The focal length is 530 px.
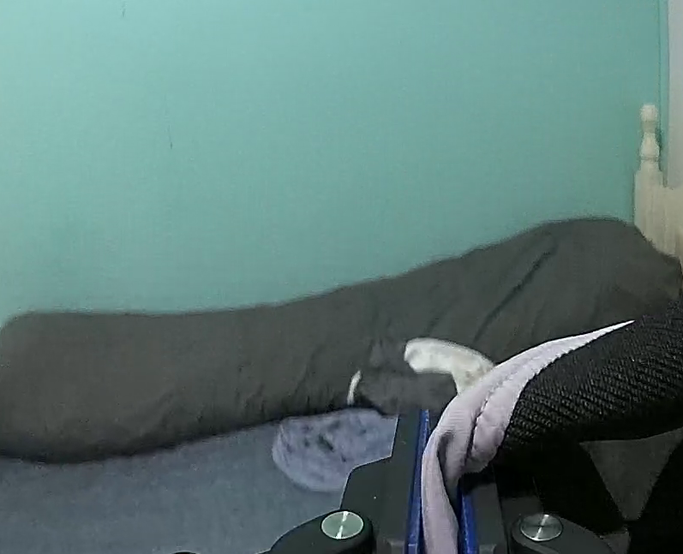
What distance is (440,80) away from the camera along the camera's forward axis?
1239 mm

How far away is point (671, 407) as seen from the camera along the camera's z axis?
7.7 cm

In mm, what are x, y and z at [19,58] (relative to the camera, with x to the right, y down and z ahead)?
(-824, -527, 1064)

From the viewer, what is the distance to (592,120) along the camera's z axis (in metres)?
1.32

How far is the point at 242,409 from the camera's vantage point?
1.06 metres

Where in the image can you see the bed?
(110, 545)

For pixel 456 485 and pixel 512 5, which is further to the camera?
pixel 512 5

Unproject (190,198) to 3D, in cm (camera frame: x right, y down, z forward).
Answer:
(-36.9, -18.8, 124.5)

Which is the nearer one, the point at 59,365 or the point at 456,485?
the point at 456,485

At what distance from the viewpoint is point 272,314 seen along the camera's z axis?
1.21m

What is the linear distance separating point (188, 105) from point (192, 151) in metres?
0.11

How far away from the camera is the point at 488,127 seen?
4.238 feet

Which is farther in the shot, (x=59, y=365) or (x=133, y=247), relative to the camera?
(x=133, y=247)

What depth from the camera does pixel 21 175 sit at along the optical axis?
115.1cm

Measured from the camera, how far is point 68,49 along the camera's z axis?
3.557 feet

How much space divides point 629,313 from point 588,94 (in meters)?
0.62

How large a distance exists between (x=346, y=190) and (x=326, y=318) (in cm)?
32.6

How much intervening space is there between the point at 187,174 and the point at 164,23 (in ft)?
1.21
